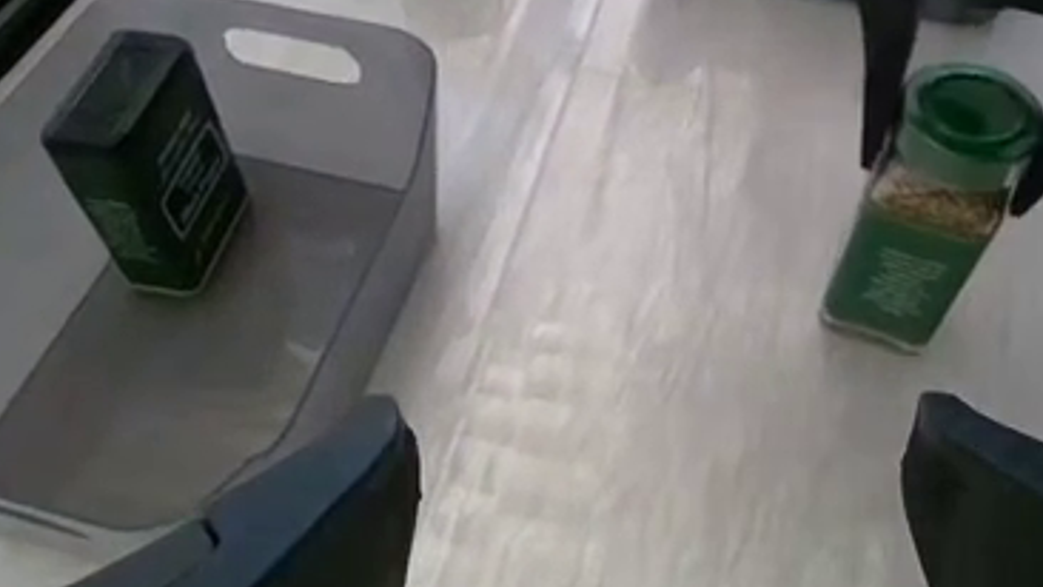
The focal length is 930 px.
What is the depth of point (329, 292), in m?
0.39
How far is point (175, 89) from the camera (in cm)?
35.5
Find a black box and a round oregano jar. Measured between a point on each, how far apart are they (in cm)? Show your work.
Black box: pixel (155, 163), depth ≈ 34.8 cm
Round oregano jar: pixel (904, 232), depth ≈ 32.3 cm
Difference across the image ≈ 27.6 cm
Depth difference = 34.8 − 32.3 = 2.5 cm
Total distance = √(difference across the image² + depth difference²) = √(27.6² + 2.5²) = 27.7 cm
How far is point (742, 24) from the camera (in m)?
0.49
